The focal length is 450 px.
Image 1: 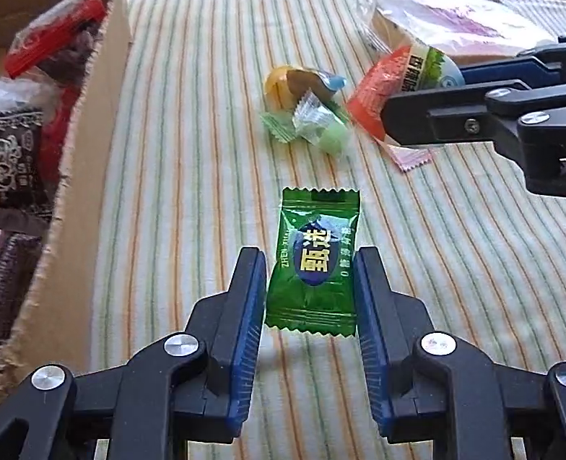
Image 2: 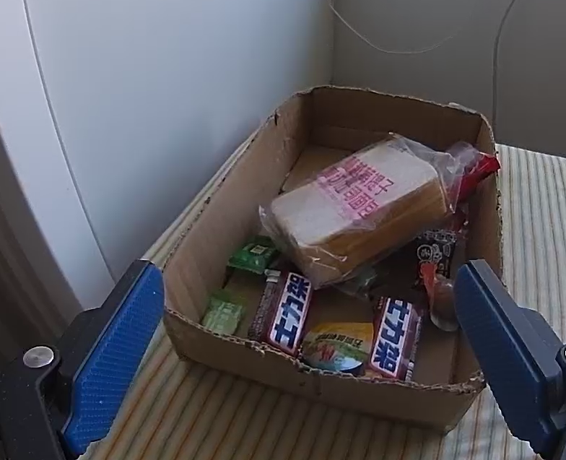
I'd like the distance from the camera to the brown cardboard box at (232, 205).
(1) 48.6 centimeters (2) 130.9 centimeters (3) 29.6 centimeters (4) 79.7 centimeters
3
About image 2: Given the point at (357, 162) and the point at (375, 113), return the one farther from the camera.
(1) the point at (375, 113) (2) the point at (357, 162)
1
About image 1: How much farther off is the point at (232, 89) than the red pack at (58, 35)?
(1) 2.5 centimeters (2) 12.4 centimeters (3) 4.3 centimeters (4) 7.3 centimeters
4
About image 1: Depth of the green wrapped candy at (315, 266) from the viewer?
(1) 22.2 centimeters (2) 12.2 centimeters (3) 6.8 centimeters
2
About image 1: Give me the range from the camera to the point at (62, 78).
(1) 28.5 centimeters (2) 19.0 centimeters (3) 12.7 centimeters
2
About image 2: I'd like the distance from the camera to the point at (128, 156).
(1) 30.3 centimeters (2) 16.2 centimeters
1
